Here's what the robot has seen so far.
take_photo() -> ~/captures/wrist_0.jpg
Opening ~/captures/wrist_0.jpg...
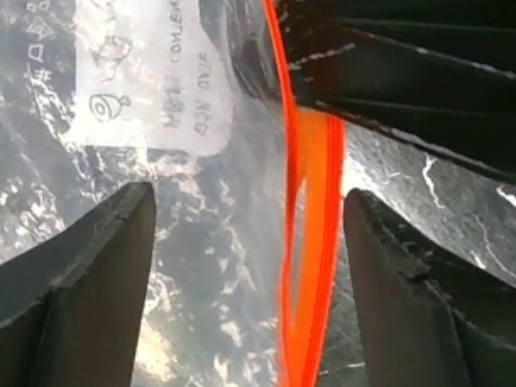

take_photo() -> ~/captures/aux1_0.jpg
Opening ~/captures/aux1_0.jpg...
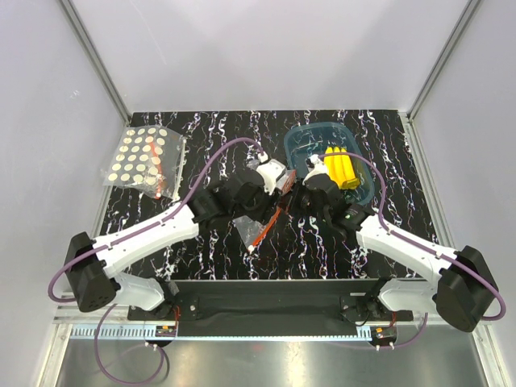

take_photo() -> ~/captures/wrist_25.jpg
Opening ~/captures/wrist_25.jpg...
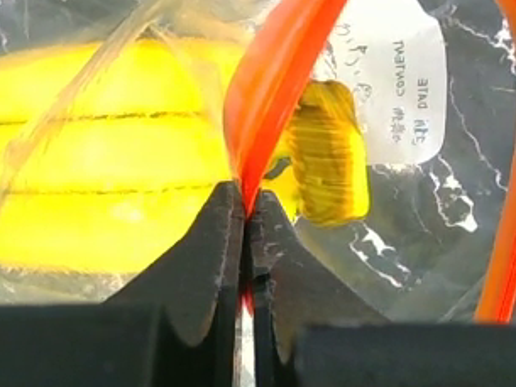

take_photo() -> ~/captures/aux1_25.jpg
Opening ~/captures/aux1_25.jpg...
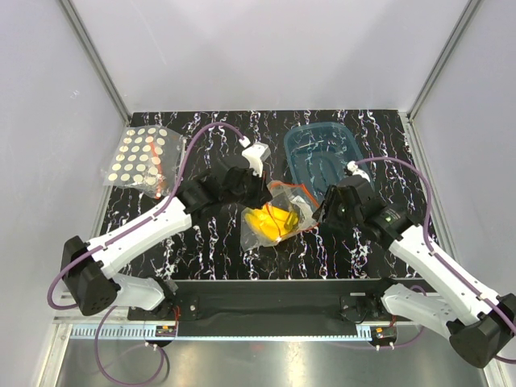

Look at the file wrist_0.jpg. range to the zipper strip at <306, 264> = 8 inches
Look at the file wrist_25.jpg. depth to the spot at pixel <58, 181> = 10 inches
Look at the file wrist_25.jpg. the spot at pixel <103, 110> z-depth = 10 inches
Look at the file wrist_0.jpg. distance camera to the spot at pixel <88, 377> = 4 inches
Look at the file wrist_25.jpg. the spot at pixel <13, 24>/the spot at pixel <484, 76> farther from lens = The spot at pixel <484, 76>
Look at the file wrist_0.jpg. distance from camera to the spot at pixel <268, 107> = 7 inches
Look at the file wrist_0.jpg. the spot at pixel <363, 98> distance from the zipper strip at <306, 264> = 3 inches
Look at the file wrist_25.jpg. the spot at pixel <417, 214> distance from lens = 16 inches
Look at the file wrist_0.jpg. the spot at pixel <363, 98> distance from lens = 6 inches
